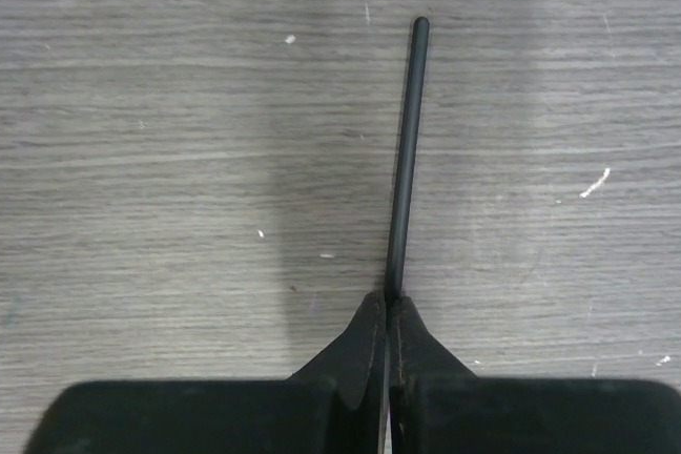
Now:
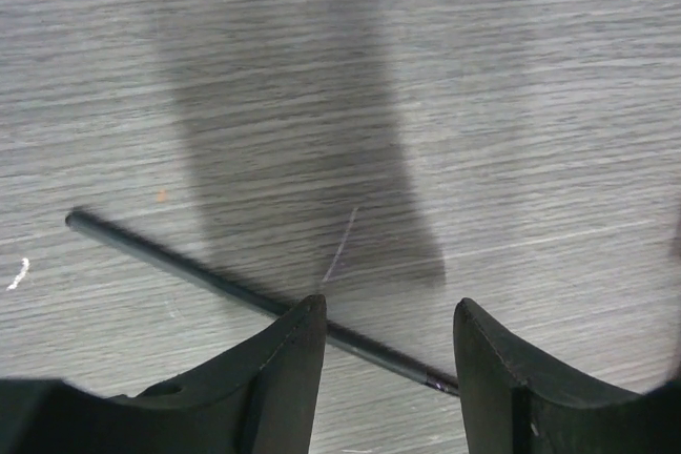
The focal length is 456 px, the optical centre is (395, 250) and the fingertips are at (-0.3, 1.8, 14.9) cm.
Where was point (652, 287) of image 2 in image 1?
out of view
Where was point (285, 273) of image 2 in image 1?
out of view
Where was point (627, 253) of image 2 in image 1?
out of view
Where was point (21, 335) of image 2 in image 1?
[566, 245]
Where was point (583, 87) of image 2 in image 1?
out of view
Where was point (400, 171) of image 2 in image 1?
out of view
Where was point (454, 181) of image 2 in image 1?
out of view
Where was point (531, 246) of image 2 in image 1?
out of view
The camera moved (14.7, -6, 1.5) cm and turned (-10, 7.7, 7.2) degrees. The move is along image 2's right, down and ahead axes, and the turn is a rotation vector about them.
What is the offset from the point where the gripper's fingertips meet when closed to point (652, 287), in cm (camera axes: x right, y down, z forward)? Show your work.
In image 1: out of view, so can't triangulate
Depth by eye ≈ 18.5 cm
Right of the camera = (x − centre x) × depth / focal length = (652 − 395) × 18.5 / 456 = 10.4 cm
Down from the camera = (y − centre y) × depth / focal length = (287 − 250) × 18.5 / 456 = 1.5 cm
Offset = (right, down, depth) − fingertips = (10.4, 1.5, 18.5) − (-0.3, 1.8, 14.9) = (10.7, -0.3, 3.6) cm
Between the fingers? no
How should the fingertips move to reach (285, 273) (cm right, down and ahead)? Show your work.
In image 1: out of view, so can't triangulate
Depth by eye ≈ 14.7 cm
Right of the camera = (x − centre x) × depth / focal length = (285 − 395) × 14.7 / 456 = -3.5 cm
Down from the camera = (y − centre y) × depth / focal length = (273 − 250) × 14.7 / 456 = 0.7 cm
Offset = (right, down, depth) − fingertips = (-3.5, 0.7, 14.7) − (-0.3, 1.8, 14.9) = (-3.2, -1.1, -0.2) cm
Between the fingers? maybe
